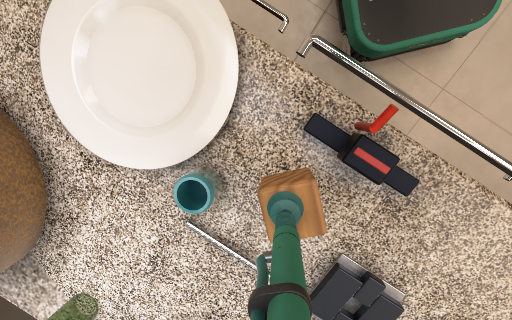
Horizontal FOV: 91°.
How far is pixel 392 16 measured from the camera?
0.89 metres

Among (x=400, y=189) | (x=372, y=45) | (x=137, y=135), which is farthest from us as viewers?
(x=372, y=45)

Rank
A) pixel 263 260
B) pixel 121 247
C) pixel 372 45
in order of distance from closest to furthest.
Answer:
pixel 263 260
pixel 121 247
pixel 372 45

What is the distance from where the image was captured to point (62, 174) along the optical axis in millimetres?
423

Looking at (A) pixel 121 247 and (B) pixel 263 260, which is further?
(A) pixel 121 247

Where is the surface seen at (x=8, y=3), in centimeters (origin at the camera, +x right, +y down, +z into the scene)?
(-37.6, -23.8, 38.1)

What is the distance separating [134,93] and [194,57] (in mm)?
108

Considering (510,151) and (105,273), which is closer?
(105,273)

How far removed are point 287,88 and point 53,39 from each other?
1.146ft

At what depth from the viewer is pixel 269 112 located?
36.9 centimetres

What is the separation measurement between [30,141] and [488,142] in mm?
1649

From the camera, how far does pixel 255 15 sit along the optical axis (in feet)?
3.87

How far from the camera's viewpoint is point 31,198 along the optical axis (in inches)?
15.70

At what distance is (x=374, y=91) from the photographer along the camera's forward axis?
3.887ft

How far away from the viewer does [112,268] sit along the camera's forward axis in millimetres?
446

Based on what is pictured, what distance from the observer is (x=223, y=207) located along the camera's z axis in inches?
15.86

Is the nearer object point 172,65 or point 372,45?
point 172,65

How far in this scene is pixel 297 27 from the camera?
1.17 m

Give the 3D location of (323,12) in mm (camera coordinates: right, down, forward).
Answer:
(310, -677, 1148)

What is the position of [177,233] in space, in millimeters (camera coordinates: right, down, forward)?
(-132, 123, 420)

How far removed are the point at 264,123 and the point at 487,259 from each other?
390 millimetres

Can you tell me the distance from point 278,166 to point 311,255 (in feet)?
0.51

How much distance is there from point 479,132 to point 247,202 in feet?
4.34
